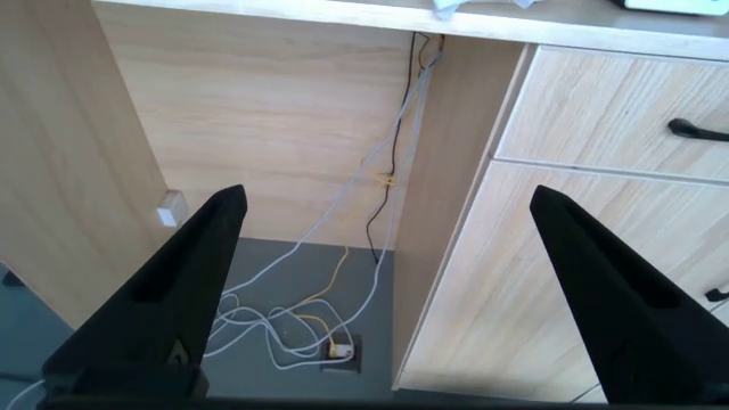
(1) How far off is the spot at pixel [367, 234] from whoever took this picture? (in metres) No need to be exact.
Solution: Around 1.31 m.
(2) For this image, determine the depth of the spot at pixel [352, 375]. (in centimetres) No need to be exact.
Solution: Around 109 cm.
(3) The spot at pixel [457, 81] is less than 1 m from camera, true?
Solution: Yep.
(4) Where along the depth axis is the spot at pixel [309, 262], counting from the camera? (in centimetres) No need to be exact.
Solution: Around 131 cm.
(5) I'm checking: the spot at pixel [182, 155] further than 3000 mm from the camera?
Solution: Nope.
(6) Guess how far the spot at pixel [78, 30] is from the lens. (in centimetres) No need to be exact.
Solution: Around 81 cm.
